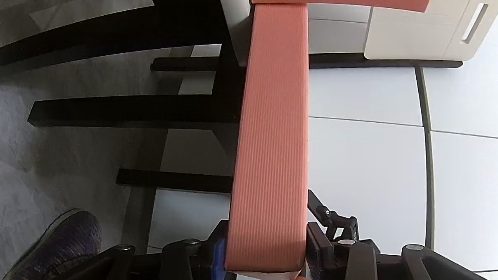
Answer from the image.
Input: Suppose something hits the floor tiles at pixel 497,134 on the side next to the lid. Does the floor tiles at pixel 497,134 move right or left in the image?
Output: right
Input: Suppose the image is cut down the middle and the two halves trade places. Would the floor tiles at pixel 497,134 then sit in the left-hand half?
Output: yes
